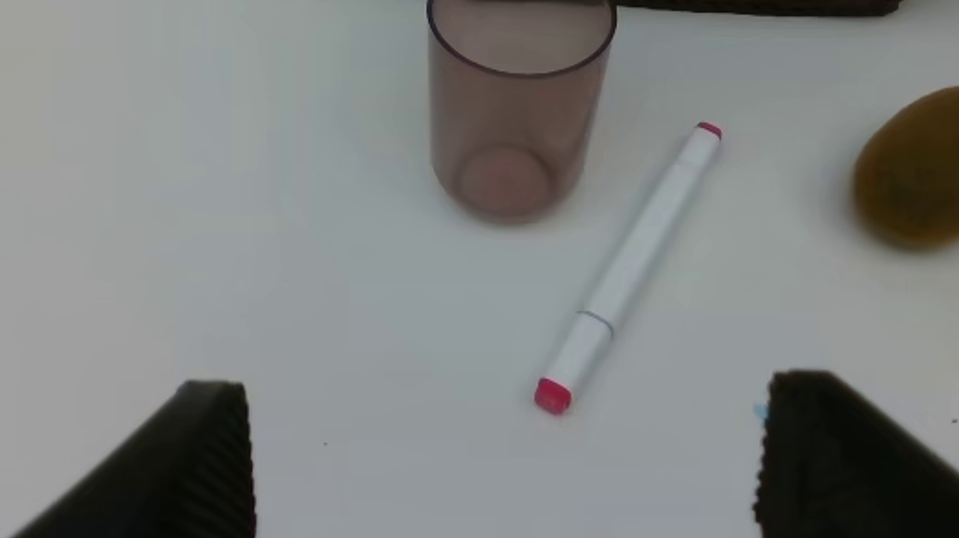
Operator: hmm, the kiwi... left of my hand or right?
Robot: right
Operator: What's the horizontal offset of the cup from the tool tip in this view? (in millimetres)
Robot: 13 right
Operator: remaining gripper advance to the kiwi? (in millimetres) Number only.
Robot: 315
